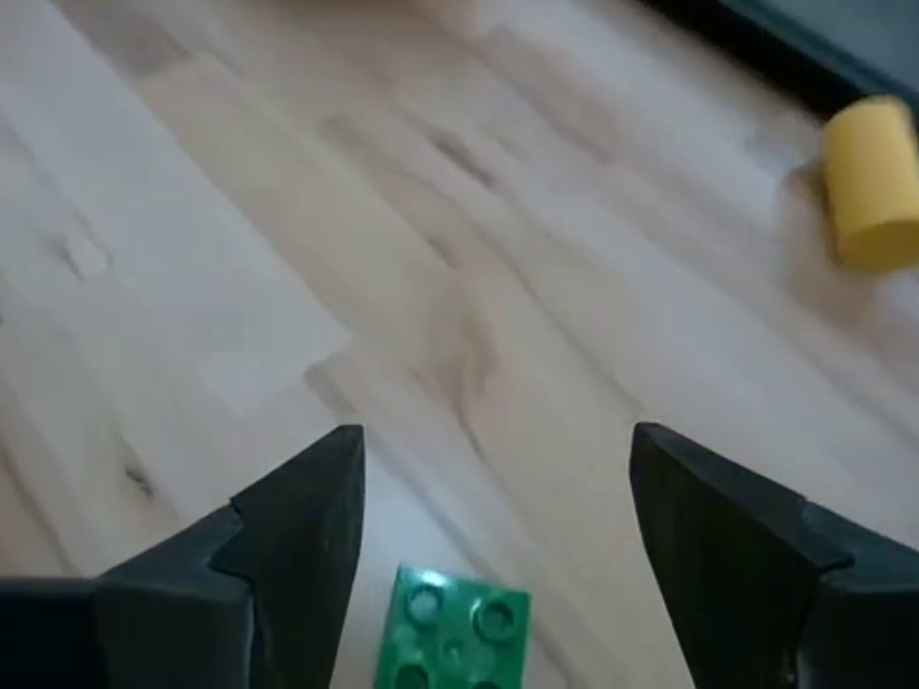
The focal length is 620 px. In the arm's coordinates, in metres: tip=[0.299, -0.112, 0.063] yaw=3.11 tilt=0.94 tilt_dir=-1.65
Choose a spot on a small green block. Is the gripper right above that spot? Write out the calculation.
Small green block: at (458, 619)
Where the gripper would land: (459, 553)
Gap right in the picture ≈ -0.003 m
Gap up in the picture ≈ -0.020 m
Picture right, in the arm's axes = (cos(yaw), sin(yaw)) = (cos(3.11), sin(3.11)) = (-1.000, 0.032)
Picture up, in the arm's axes = (-sin(yaw), cos(yaw)) = (-0.032, -1.000)
Move = gap right × picture right + gap up × picture up = -0.003 × (-1.000, 0.032) + (-0.020) × (-0.032, -1.000) = (0.004, 0.020) m
Target = tip + move = (0.299, -0.112) + (0.004, 0.020) = (0.303, -0.092) m
Distance to move = √(0.004² + 0.020²) = 0.02040 m
Lined up (within 0.02 m)? 0.02040 ≥ 0.02, so no
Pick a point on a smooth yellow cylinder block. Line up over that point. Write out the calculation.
Smooth yellow cylinder block: at (875, 169)
Where the gripper would land: (459, 553)
Gap right in the picture ≈ 0.150 m
Gap up in the picture ≈ 0.132 m
Picture right, in the arm's axes = (cos(yaw), sin(yaw)) = (cos(3.11), sin(3.11)) = (-1.000, 0.032)
Picture up, in the arm's axes = (-sin(yaw), cos(yaw)) = (-0.032, -1.000)
Move = gap right × picture right + gap up × picture up = 0.150 × (-1.000, 0.032) + 0.132 × (-0.032, -1.000) = (-0.154, -0.127) m
Target = tip + move = (0.299, -0.112) + (-0.154, -0.127) = (0.145, -0.239) m
Distance to move = √((-0.154)² + (-0.127)²) = 0.200 m
Lined up already (within 0.02 m)? 0.200 ≥ 0.02, so no
